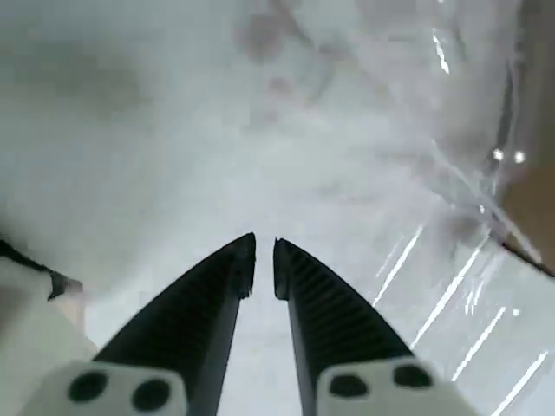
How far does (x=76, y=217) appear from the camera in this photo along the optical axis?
0.572ft

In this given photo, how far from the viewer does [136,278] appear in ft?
0.619

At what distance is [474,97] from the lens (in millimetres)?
198

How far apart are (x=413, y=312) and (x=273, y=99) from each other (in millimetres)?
145

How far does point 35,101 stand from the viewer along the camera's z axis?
0.157 meters

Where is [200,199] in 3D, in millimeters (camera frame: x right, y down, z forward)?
(-40, -4, 183)

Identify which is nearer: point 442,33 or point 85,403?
point 85,403

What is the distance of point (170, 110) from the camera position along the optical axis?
0.553ft

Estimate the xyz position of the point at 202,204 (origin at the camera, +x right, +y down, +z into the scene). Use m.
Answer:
(-0.039, -0.002, 0.184)

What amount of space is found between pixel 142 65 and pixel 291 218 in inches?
3.72

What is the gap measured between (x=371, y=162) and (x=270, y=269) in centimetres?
7.5

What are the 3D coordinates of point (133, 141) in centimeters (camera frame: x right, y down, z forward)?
(-6.6, -2.9, 17.0)

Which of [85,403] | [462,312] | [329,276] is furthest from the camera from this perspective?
[462,312]

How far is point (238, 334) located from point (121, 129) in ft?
0.385

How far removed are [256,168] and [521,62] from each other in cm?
14.5

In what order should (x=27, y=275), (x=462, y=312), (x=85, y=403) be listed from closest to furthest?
(x=85, y=403), (x=27, y=275), (x=462, y=312)

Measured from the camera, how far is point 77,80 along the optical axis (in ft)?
0.521

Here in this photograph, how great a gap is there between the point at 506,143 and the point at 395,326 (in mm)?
118

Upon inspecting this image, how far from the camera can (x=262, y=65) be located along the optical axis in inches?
6.66

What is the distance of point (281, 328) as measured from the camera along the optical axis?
0.694ft

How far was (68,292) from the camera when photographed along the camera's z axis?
0.179m

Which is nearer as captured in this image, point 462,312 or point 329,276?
point 329,276
